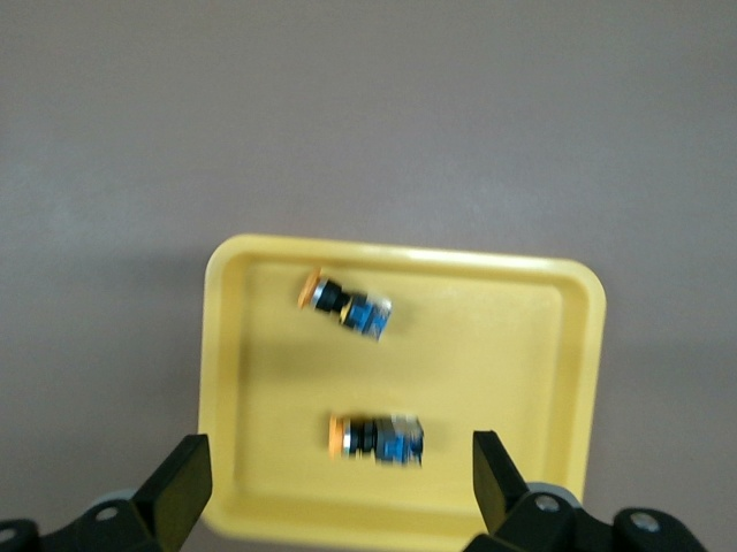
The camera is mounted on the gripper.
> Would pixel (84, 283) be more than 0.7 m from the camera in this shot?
no
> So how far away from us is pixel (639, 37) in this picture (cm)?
around 37.2 cm
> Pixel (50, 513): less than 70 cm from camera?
yes
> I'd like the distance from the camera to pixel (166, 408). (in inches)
around 16.2 in
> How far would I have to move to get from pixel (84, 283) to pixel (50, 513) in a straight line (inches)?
around 8.8 in
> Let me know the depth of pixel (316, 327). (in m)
around 0.401 m
